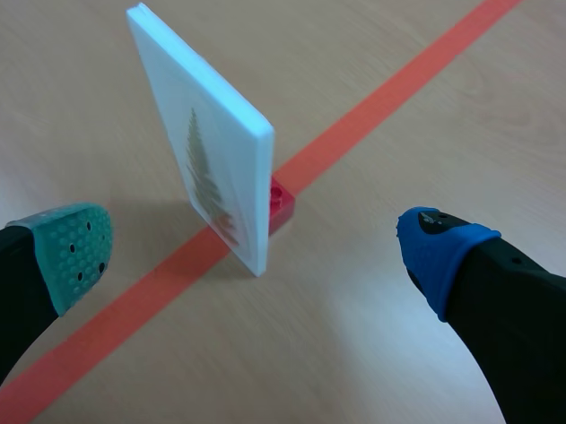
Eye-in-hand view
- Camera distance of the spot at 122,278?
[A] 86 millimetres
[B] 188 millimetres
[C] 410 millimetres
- B
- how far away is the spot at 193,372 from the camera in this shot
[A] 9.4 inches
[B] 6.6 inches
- B
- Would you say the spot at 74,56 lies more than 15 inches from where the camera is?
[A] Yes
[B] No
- B
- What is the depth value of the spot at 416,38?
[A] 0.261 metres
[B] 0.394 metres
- A
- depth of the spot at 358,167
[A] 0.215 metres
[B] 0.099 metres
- A
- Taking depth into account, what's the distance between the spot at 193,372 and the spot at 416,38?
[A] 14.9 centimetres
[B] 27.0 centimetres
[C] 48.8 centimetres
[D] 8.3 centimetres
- B
